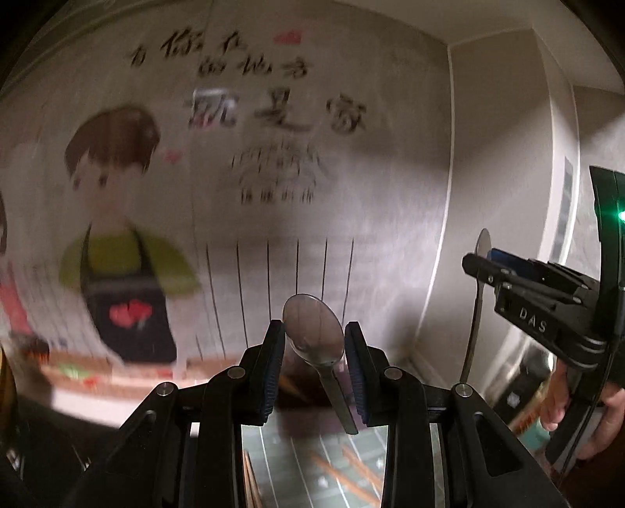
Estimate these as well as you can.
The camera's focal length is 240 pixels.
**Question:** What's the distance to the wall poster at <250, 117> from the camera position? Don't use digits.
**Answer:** twenty-four centimetres

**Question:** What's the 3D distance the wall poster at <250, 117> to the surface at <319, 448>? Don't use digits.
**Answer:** forty-nine centimetres

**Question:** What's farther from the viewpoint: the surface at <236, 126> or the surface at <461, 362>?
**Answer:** the surface at <461, 362>

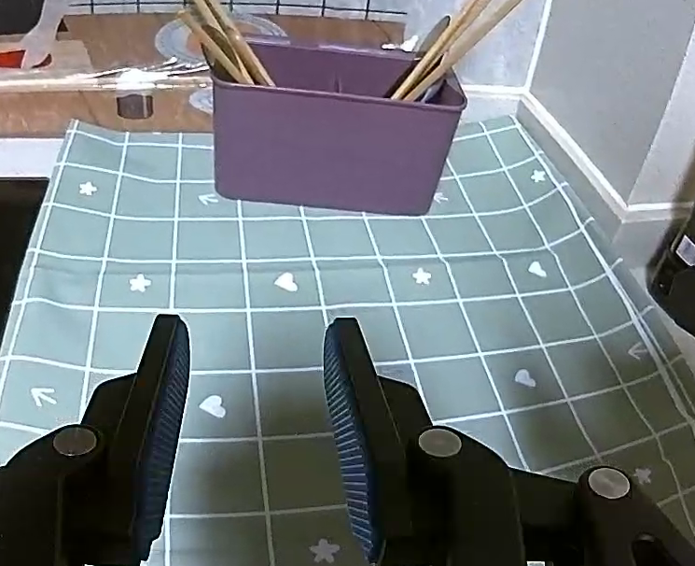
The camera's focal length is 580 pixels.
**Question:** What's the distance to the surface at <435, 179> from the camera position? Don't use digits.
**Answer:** forty-five centimetres

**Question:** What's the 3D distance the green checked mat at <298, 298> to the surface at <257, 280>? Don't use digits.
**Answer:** three centimetres

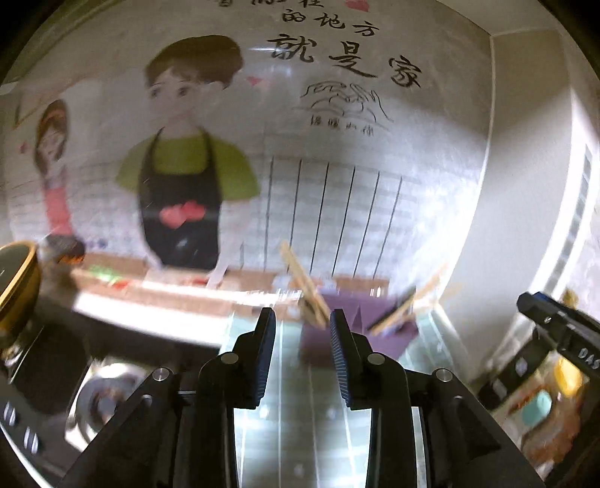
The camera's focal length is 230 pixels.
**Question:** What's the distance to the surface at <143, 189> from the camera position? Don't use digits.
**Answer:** thirty-one centimetres

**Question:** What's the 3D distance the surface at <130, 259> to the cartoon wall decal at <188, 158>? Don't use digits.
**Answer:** twenty-five centimetres

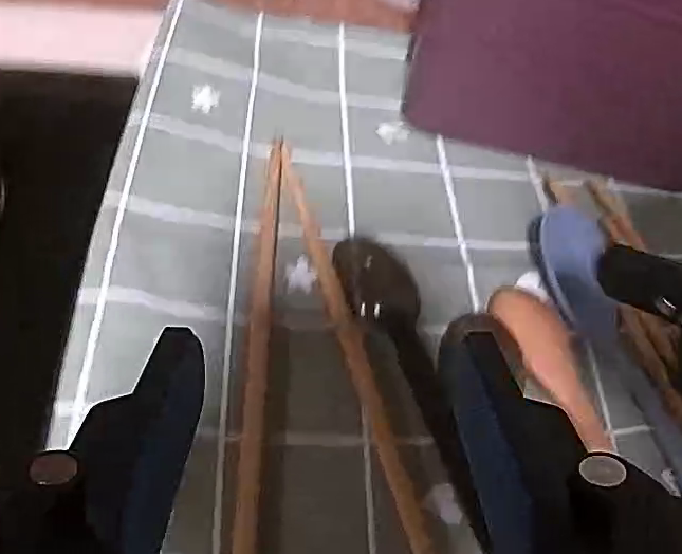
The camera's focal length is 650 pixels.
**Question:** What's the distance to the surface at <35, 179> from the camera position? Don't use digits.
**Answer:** twenty-six centimetres

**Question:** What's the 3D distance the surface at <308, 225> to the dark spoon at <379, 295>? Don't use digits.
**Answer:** four centimetres

